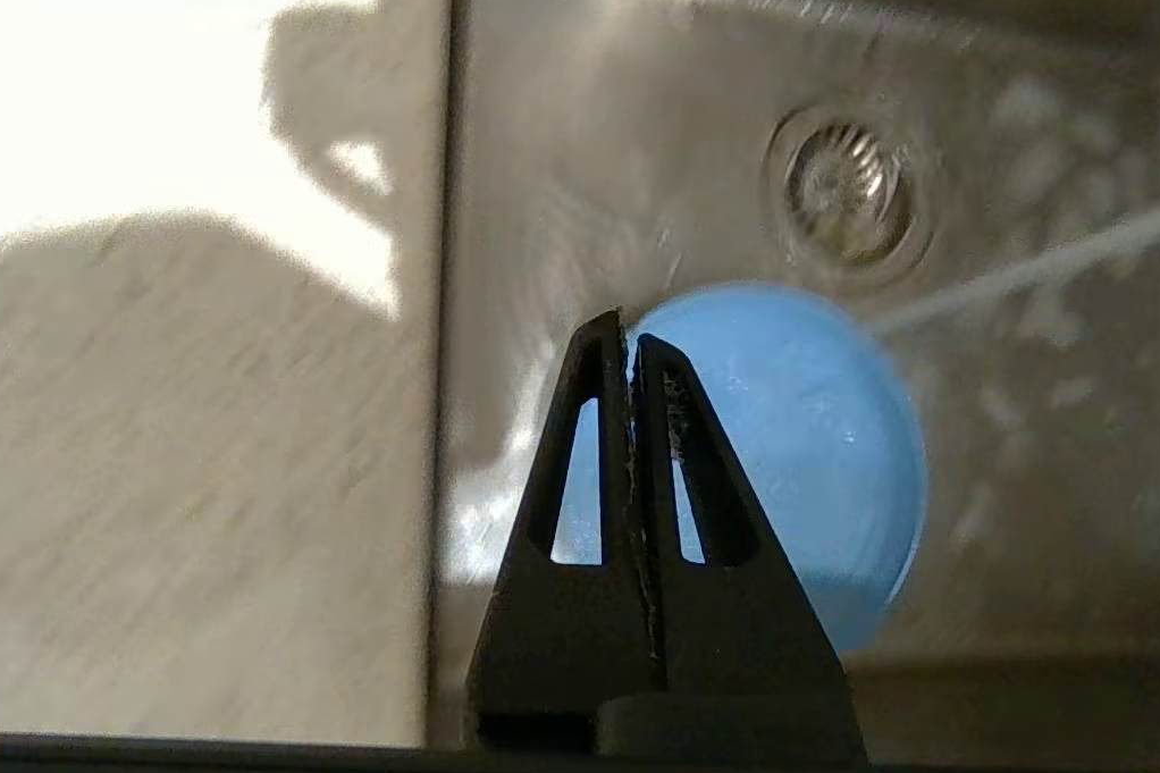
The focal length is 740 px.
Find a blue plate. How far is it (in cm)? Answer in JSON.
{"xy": [807, 397], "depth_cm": 39.0}
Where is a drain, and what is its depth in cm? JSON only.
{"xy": [843, 201], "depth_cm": 42.9}
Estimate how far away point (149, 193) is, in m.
0.143
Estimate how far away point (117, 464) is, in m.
0.137
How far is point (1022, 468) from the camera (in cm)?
43.5
